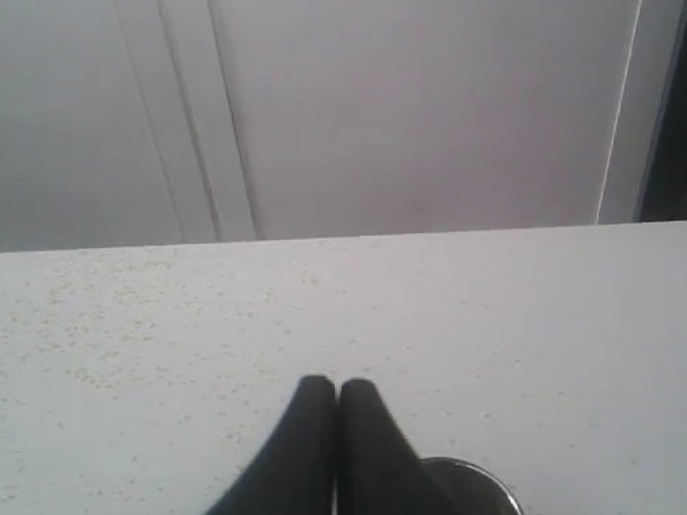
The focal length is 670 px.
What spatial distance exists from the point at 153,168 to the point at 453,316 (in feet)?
2.243

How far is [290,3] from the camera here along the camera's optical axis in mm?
863

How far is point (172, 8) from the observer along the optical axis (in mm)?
871

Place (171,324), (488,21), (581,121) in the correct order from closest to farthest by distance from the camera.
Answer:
(171,324)
(488,21)
(581,121)

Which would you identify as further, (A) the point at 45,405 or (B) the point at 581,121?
(B) the point at 581,121

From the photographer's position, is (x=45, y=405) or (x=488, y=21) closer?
(x=45, y=405)

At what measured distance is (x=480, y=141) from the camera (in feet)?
3.210

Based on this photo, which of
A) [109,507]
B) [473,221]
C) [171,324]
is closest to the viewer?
[109,507]

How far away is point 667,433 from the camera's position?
0.388 meters

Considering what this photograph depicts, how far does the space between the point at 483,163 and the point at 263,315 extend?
59.8 centimetres

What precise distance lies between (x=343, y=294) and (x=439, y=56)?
0.509 metres

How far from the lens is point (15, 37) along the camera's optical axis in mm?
903

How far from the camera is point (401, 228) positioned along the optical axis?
42.65 inches

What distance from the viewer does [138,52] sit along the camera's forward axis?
90.9 cm

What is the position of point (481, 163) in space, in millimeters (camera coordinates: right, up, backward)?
(207, 141, -1001)

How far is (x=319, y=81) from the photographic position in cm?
92.8

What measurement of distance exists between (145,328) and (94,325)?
0.138ft

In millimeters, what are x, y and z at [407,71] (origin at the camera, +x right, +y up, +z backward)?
(87, 255, -913)

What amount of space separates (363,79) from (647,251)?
51.9cm

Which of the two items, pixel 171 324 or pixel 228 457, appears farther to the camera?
pixel 171 324

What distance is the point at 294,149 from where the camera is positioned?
3.274 feet

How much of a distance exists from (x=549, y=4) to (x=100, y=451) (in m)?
0.745

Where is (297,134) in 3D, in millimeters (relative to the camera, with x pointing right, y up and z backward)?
(-68, 181, -981)
